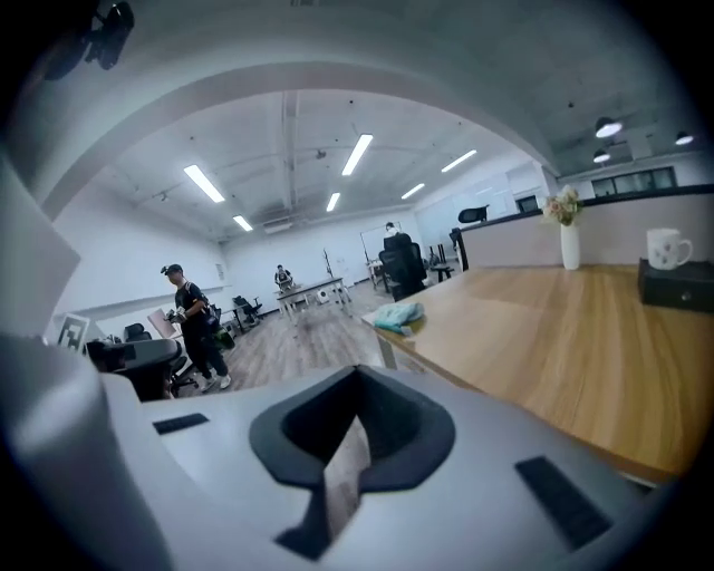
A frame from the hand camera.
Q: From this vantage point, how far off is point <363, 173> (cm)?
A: Approx. 461.9 cm.
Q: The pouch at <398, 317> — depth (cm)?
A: Approx. 47.7 cm.
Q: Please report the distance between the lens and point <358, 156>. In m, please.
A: Approx. 2.677 m.
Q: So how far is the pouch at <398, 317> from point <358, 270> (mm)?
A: Approx. 5738 mm.
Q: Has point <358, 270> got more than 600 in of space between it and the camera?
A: No.
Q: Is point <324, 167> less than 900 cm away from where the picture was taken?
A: Yes.
